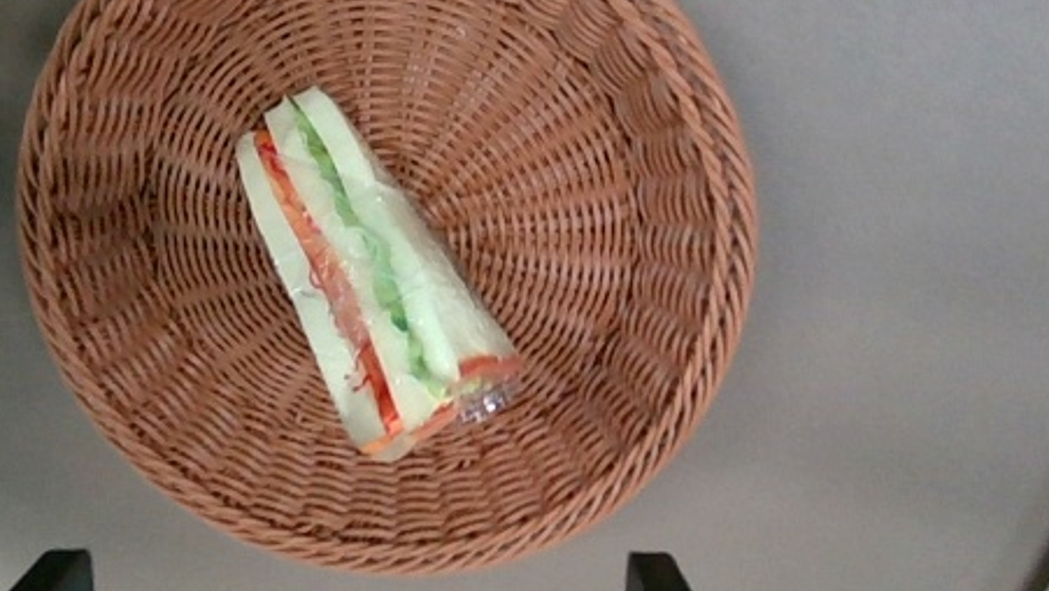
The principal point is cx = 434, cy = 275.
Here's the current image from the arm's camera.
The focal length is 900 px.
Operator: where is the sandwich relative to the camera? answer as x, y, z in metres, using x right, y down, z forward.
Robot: (-0.022, 0.000, 0.320)
